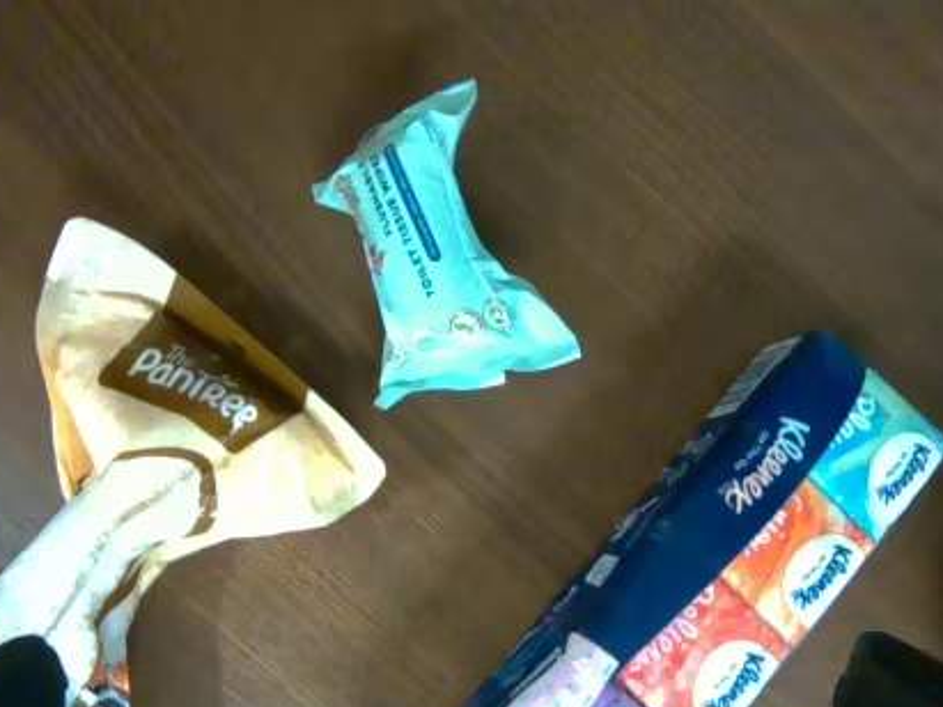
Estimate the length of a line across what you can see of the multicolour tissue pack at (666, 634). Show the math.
Actual span ≈ 7.8 cm
Edges: (587, 567), (750, 705)
Apparent span = √((750 − 587)² + (705 − 567)²) = 214 px
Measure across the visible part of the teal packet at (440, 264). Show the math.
Actual span ≈ 11.0 cm
Edges: (392, 119), (482, 387)
Apparent span = √((482 − 392)² + (387 − 119)²) = 283 px
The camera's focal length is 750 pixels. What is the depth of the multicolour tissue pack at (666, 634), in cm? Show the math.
Depth = focal length × actual span ÷ apparent span = 750 × 7.8 ÷ 214 = 27.3 cm
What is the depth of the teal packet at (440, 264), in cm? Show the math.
Depth = focal length × actual span ÷ apparent span = 750 × 11.0 ÷ 283 = 29.2 cm
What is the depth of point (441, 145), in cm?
28.5
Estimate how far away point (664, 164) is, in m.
0.354
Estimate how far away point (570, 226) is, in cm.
34.4
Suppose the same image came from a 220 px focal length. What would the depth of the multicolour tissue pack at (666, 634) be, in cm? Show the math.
Depth = focal length × actual span ÷ apparent span = 220 × 7.8 ÷ 214 = 8.0 cm
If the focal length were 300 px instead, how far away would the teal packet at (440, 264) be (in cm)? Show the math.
Depth = focal length × actual span ÷ apparent span = 300 × 11.0 ÷ 283 = 11.7 cm
